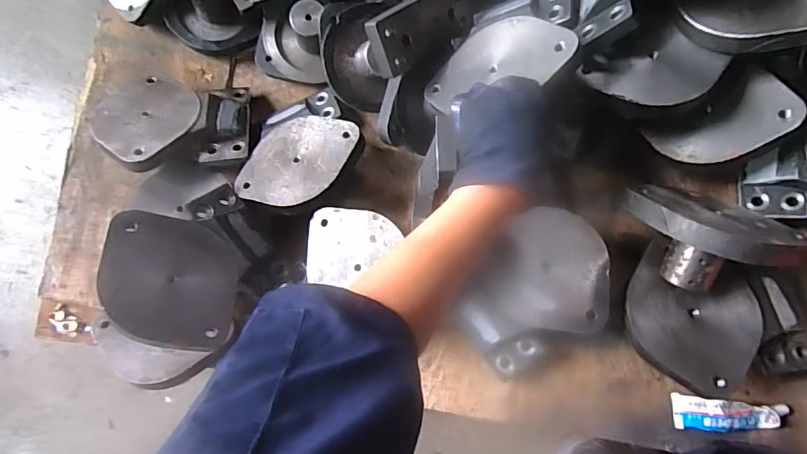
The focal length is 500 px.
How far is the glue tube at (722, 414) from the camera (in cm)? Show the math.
Endpoints: (670, 401), (789, 414)
Actual size ≈ 13.2 cm
Apparent size = sqrt((789 - 670)^2 + (414 - 401)^2) = 120 px
Depth = focal length * actual size / apparent size = 500 * 13.2 / 120 = 55.0 cm
